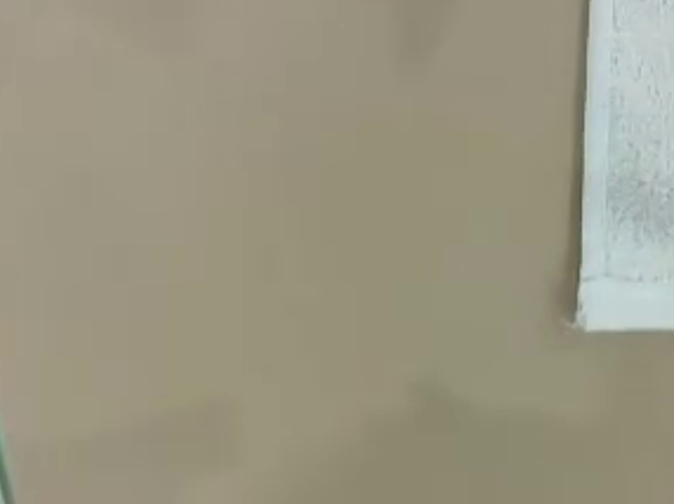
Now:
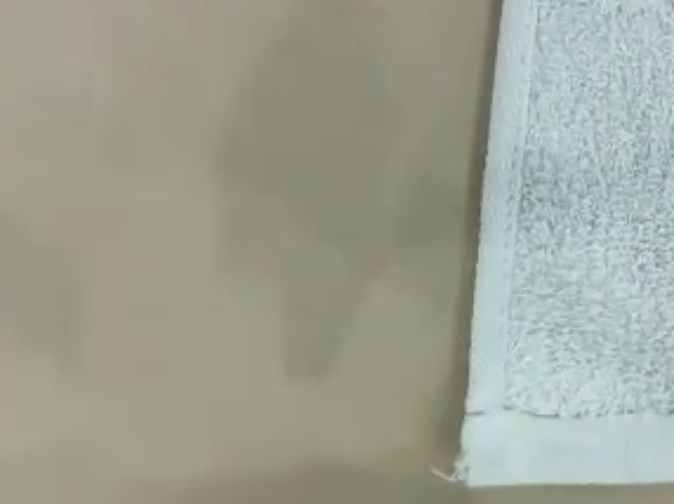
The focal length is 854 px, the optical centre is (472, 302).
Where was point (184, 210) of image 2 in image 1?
[385, 145]
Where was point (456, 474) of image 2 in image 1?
[576, 322]
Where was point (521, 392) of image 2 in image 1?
[617, 262]
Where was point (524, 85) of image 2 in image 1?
[607, 52]
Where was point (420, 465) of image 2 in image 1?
[549, 318]
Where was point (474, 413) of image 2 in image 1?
[586, 279]
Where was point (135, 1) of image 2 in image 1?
[346, 3]
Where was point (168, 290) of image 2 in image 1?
[373, 201]
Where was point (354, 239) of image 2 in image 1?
[501, 159]
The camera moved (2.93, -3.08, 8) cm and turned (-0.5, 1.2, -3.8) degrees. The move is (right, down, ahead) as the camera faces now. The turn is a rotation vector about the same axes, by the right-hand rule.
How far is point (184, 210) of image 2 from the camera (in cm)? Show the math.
Match in image 1: (385, 145)
Lens distortion: too large to triangulate
Depth by eye ≈ 16.0 cm
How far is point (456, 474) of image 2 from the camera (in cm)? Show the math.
Match in image 1: (576, 322)
Lens distortion: small
Without the rotation = (576, 322) rotated by (0.5, -1.2, 3.8) degrees = (557, 321)
Disparity in y = 321 - 474 = -153 px
Pixels from centre = 321 - 302 = 19 px
Depth = (focal length * move down - pixels from centre * move ahead) / disparity = (854 * (-3.08) - 19 * 8) / (-153) = (-2630.32 - 152) / (-153) = -2782.32 / (-153) = 18.2 cm
